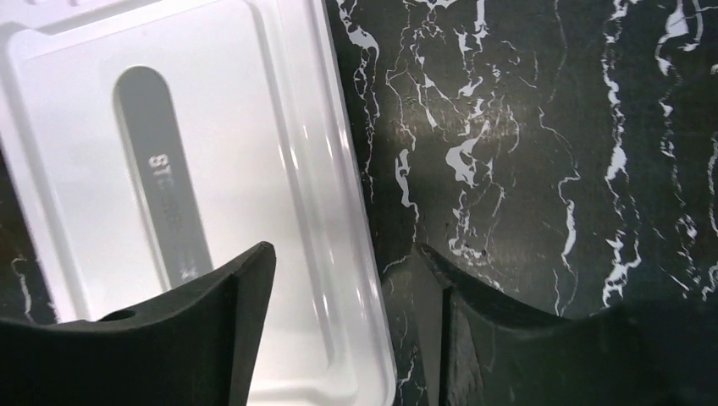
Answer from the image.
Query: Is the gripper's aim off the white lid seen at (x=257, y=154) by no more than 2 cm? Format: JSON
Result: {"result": false}
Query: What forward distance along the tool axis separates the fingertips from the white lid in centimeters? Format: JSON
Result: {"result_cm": 6.5}
